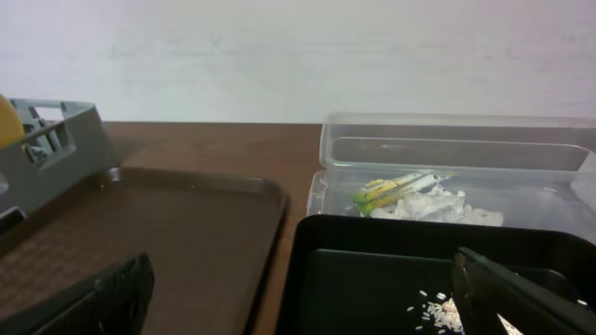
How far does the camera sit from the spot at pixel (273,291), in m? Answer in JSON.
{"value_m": 0.281}

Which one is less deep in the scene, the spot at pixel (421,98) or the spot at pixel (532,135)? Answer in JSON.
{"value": "spot at pixel (532,135)"}

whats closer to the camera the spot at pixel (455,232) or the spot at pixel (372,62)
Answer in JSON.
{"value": "spot at pixel (455,232)"}

